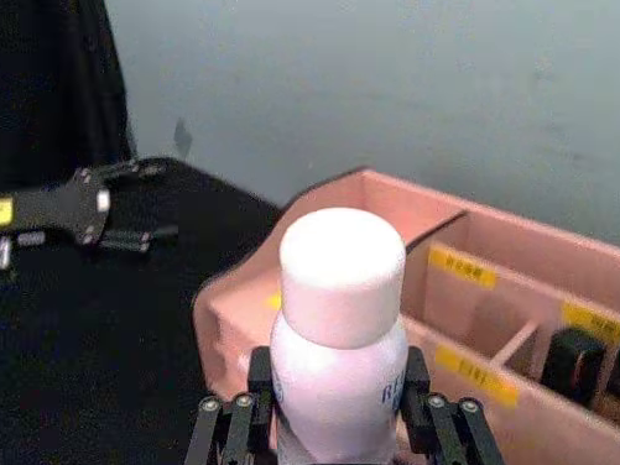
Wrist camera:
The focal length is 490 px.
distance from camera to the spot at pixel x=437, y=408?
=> 137 mm
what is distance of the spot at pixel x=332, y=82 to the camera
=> 543 mm
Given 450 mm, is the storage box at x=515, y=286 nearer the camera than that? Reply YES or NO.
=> YES
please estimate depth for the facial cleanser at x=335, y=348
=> 127 mm
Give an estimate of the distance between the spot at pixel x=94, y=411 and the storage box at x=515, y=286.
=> 320 mm
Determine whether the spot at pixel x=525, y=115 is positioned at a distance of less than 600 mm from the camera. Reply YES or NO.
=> YES
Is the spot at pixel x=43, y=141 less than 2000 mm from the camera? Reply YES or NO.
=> YES
